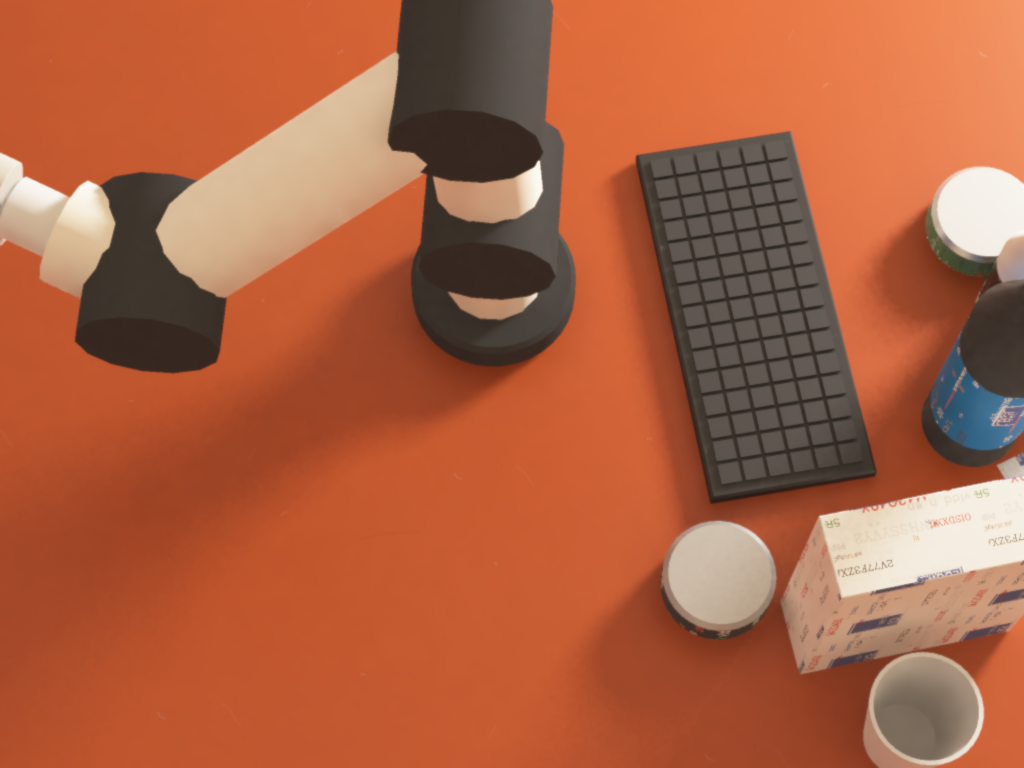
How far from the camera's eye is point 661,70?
1.76 metres

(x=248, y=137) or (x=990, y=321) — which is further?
(x=248, y=137)

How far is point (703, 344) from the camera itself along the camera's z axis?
5.412ft

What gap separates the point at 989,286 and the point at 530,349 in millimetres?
360

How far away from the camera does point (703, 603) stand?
1.55 m

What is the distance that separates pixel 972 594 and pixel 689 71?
542 mm

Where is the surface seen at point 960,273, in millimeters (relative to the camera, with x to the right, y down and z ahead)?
(361, -89, 1691)

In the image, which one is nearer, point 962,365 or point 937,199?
point 962,365

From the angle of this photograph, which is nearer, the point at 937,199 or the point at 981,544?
the point at 981,544

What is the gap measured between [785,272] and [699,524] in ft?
0.75

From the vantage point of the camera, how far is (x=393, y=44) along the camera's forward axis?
1767 mm

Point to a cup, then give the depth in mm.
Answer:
(922, 712), 1556 mm

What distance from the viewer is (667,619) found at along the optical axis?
1586mm

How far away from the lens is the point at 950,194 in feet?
5.50

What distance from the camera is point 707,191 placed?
5.575ft

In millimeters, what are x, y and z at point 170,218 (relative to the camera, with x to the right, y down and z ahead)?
(-229, -111, 1408)

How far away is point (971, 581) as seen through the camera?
1405 millimetres

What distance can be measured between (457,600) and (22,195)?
1.456 feet
